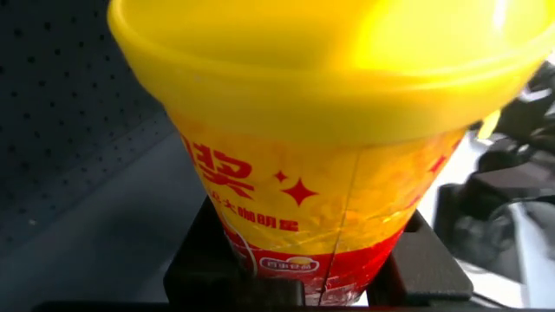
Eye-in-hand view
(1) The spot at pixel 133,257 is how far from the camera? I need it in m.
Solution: Roughly 0.313 m.
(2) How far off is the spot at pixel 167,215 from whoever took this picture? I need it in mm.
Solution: 360 mm or so.
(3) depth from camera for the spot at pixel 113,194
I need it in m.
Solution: Its depth is about 0.362 m.
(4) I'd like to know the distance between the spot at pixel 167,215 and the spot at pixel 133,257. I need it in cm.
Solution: The distance is about 6.3 cm.
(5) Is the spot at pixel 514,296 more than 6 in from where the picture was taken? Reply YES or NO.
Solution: YES
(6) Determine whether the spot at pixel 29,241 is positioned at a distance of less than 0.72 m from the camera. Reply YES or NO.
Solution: YES
